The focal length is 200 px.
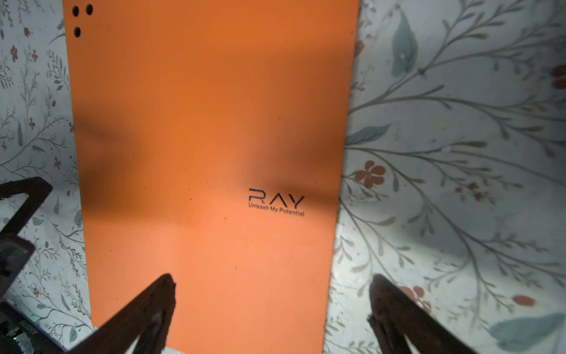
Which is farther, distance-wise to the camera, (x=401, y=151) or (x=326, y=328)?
(x=326, y=328)

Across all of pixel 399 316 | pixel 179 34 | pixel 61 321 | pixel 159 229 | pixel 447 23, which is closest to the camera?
pixel 399 316

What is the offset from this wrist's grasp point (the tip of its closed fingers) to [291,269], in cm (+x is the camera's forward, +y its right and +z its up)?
(4.5, 1.3, -1.3)

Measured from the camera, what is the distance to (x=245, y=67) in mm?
126

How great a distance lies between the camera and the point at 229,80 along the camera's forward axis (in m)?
0.130

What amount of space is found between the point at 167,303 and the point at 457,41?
0.587 ft

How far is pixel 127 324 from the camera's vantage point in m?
0.065

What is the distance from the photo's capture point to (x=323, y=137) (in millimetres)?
123

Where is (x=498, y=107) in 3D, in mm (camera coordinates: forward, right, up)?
(95, 108, 29)

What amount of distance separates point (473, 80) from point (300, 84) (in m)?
0.086

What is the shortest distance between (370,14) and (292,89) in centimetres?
5.5

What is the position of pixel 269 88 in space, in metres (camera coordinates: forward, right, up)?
(0.123, -0.003, 0.049)

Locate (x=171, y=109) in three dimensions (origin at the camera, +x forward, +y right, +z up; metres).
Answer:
(0.144, -0.075, 0.043)

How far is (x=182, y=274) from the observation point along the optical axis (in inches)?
6.35

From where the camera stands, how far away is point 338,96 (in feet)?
0.385

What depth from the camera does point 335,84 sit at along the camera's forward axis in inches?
4.60

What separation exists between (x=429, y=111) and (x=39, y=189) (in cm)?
30.3

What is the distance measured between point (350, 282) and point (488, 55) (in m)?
0.135

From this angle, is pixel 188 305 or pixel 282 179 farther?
pixel 188 305

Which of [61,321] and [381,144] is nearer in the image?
[381,144]

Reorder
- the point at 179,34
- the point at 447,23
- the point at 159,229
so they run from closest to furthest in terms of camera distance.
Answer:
the point at 447,23, the point at 179,34, the point at 159,229

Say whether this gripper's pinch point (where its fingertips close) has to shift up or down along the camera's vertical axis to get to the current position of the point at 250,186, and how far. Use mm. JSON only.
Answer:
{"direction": "up", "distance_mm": 42}

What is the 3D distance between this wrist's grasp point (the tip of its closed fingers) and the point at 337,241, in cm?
5.6

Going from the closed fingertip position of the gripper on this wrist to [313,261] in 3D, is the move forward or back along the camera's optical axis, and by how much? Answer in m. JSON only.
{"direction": "forward", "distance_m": 0.041}

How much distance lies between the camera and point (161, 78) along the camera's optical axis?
0.143 metres

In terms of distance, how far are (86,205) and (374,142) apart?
9.92 inches

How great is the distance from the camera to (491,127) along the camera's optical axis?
9.7 cm
